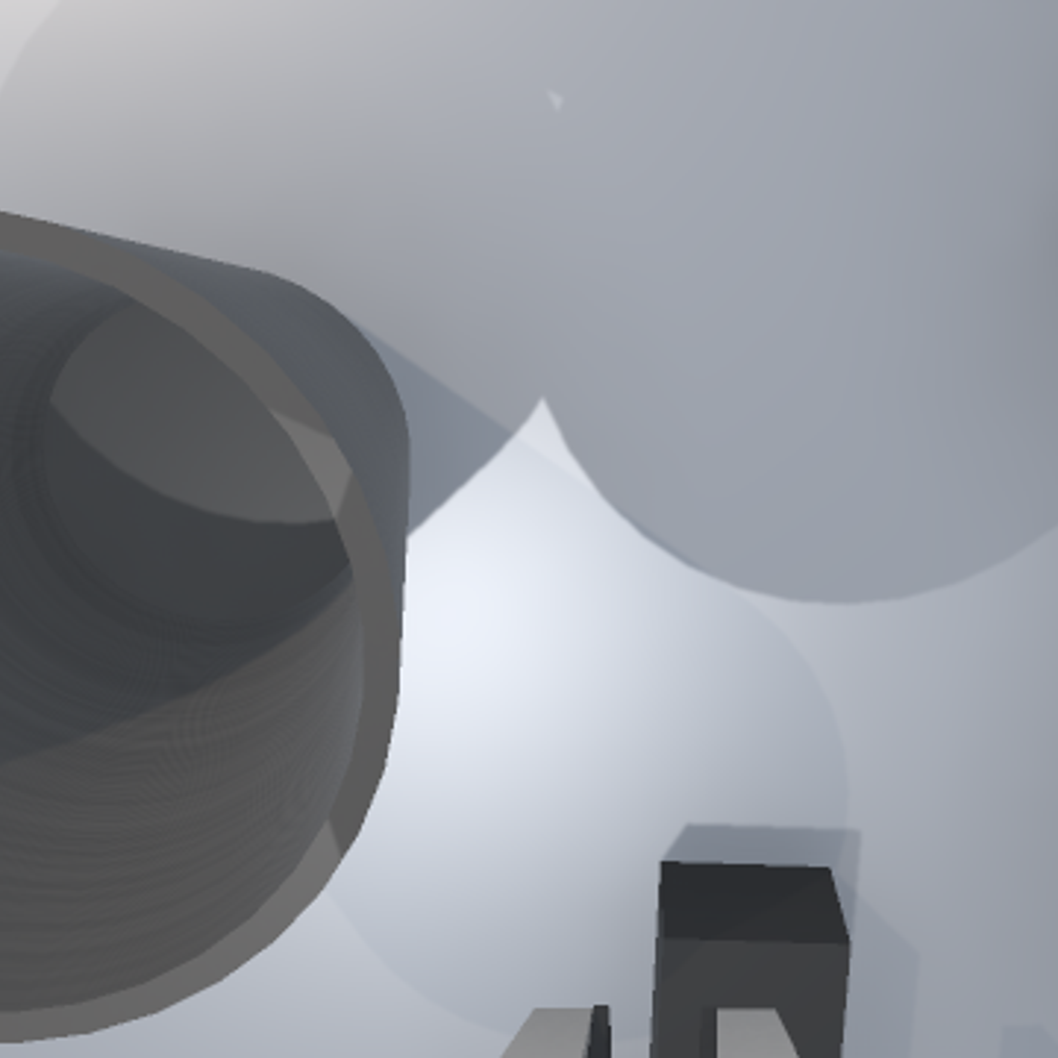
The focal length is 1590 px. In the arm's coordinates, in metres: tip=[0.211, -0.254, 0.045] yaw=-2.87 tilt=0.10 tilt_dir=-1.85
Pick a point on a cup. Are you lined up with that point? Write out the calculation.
Cup: at (60, 615)
Spot straight below the gripper: (646, 631)
Offset right in the picture: about -0.075 m
Offset up in the picture: about 0.008 m
Picture right, in the arm's axes = (cos(yaw), sin(yaw)) = (cos(-2.87), sin(-2.87)) = (-0.963, -0.268)
Picture up, in the arm's axes = (-sin(yaw), cos(yaw)) = (0.268, -0.963)
Move = offset right * picture right + offset up * picture up = -0.075 * (-0.963, -0.268) + 0.008 * (0.268, -0.963) = (0.074, 0.012) m
Target = tip + move = (0.211, -0.254) + (0.074, 0.012) = (0.285, -0.242) m
Distance to move = sqrt(0.074^2 + 0.012^2) = 0.075 m
Lined up (within 0.02 m)? 0.075 >= 0.02, so no
